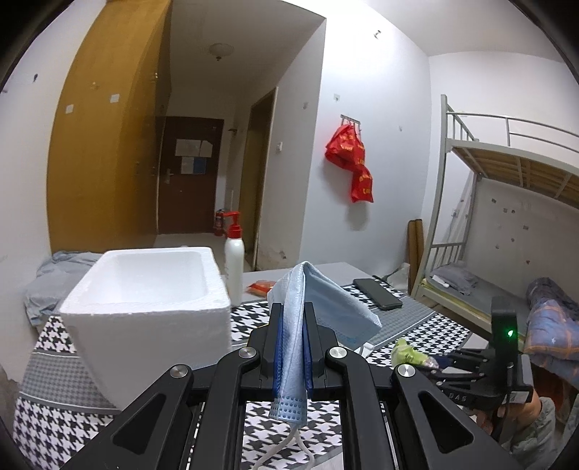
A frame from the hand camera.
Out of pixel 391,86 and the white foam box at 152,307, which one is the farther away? pixel 391,86
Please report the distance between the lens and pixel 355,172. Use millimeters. 1603
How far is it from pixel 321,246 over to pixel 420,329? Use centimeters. 129.1
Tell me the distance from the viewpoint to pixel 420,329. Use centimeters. 43.6
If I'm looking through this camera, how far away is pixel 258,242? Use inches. 93.3
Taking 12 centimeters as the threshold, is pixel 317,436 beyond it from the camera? yes
